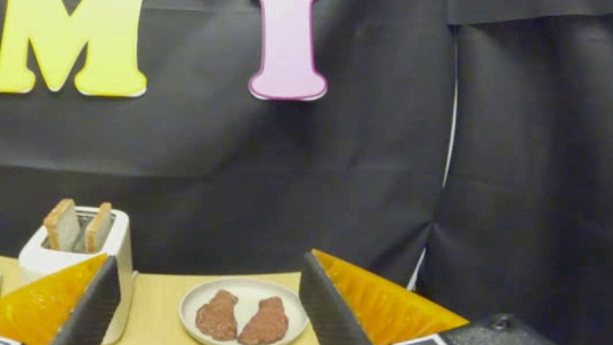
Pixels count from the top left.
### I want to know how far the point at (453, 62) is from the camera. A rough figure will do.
88 centimeters.

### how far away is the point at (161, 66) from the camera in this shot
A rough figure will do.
67 centimeters.

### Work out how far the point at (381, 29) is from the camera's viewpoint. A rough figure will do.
81 centimeters.

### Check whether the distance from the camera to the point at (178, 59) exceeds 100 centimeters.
Nope.

